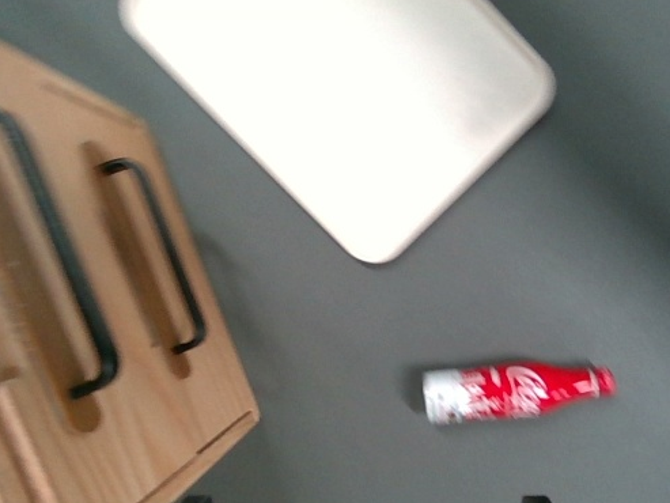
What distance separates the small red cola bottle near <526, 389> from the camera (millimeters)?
Approximately 520 mm
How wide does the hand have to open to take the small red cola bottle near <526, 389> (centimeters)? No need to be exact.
Approximately 5 cm
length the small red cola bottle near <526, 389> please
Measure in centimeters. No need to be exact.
Approximately 19 cm
